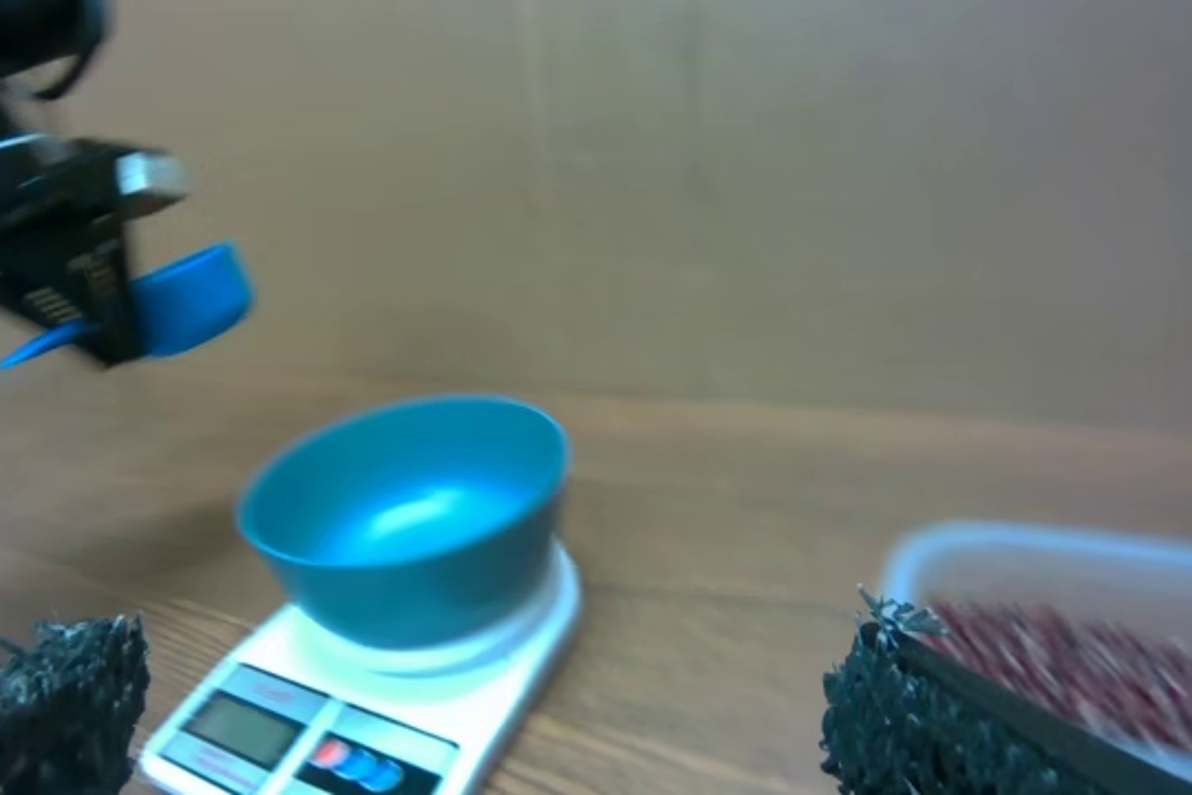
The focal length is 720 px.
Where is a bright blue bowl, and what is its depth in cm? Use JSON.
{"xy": [400, 511], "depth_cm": 43.6}
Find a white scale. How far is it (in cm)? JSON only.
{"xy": [321, 716], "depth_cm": 32.6}
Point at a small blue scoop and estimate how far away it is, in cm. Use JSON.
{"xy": [193, 297], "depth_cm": 41.0}
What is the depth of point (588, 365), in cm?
68.5
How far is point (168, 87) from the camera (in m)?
0.81
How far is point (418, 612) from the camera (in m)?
0.31
